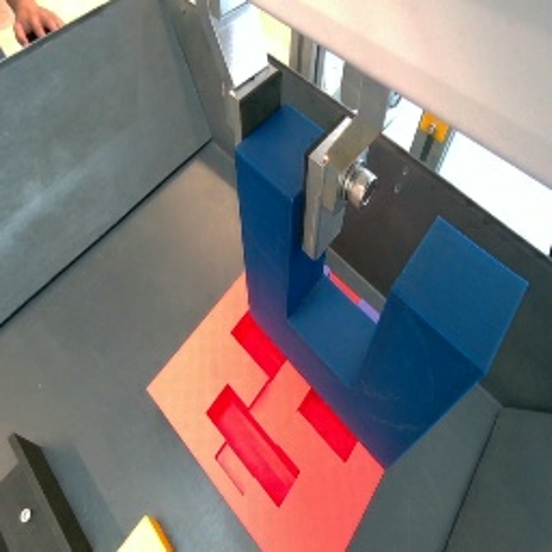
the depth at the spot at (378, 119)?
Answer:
104 millimetres.
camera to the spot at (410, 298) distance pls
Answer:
103 millimetres.
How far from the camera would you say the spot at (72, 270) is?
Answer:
493 millimetres.
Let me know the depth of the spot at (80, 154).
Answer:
496 millimetres.
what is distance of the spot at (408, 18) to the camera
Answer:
62 millimetres.
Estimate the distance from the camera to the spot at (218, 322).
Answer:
401 millimetres.
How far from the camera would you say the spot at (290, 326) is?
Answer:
178 millimetres.
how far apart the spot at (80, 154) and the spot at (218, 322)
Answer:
298 millimetres.
